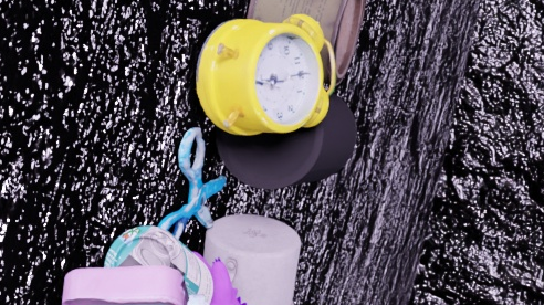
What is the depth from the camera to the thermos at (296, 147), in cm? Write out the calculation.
Opposite edges: (225, 167), (356, 125)
Actual size parallel to the image plane ≈ 11.8 cm
Size in pixels = √((356 - 225)² + (167 - 125)²) = 138 px
Focal length ≈ 1010 px
Distance from the camera = focal length × actual size / size in pixels = 1010 × 11.8 / 138 = 86.4 cm
